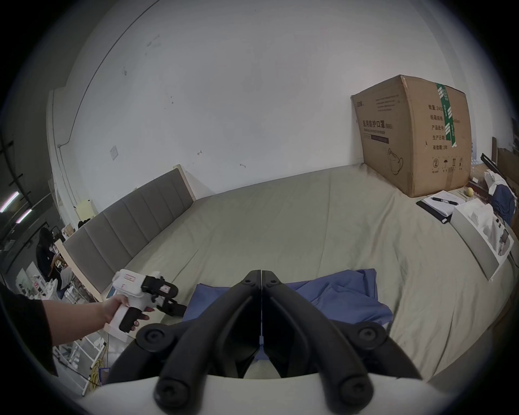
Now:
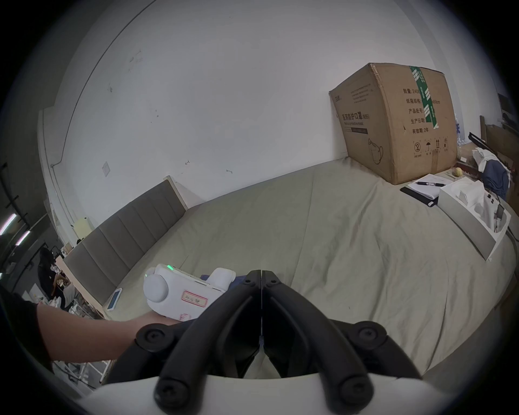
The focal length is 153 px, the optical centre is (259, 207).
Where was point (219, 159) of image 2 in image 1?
[233, 152]
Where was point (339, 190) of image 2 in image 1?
[357, 197]
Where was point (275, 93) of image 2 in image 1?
[297, 91]
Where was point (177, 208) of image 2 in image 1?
[185, 198]
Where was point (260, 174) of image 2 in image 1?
[274, 171]
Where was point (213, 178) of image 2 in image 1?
[225, 171]
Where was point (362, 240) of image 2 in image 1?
[382, 249]
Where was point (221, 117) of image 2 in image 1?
[240, 110]
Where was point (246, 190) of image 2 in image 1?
[258, 186]
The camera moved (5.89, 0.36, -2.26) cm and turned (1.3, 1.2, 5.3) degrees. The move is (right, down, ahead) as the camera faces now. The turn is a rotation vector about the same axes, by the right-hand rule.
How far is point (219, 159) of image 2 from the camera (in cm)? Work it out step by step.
Match in image 1: (233, 152)
Lens distortion: small
With the camera's turn undone = (233, 152) rotated by (-1.3, -1.2, -5.3) degrees = (225, 158)
Shift in x = 225 - 219 = 6 px, too small to triangulate
Estimated depth ~ 118.0 cm
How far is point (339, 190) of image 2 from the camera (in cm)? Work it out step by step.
Match in image 1: (357, 197)
Lens distortion: too large to triangulate
Estimated depth ~ 61.2 cm
